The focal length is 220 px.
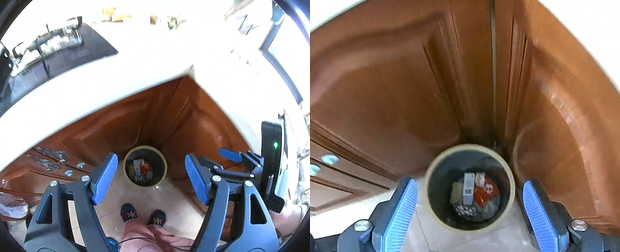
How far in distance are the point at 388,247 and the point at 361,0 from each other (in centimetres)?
19.6

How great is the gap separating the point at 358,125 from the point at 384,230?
12.98 inches

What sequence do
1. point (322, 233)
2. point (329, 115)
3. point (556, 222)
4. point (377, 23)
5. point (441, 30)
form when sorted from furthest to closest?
point (322, 233) > point (329, 115) > point (441, 30) > point (377, 23) > point (556, 222)

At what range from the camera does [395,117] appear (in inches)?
15.07

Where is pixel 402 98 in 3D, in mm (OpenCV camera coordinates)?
(-101, -45, 341)

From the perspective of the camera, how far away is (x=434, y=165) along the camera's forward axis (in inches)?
22.72

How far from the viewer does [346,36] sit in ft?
0.640

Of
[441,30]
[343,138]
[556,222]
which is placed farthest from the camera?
[343,138]

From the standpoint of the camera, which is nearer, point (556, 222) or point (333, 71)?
point (556, 222)

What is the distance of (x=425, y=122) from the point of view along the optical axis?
1.453 ft

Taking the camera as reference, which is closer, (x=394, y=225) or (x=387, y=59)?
(x=394, y=225)

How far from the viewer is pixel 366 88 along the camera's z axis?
11.25 inches

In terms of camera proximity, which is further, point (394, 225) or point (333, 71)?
point (333, 71)

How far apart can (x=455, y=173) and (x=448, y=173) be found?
0.031 m

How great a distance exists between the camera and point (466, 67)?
1.083ft

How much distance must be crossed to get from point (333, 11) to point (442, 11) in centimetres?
11.6

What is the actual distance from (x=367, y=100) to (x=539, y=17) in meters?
0.267

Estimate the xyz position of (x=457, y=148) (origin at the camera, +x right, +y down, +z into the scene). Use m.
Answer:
(-0.019, 0.059, 0.586)

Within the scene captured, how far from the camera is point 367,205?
742 millimetres

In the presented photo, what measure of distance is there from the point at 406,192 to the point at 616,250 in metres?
0.097

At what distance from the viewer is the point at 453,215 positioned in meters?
0.627

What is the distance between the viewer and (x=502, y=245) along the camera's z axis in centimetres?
63.2

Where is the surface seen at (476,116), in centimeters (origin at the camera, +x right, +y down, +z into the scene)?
(2.7, -2.0, 50.4)
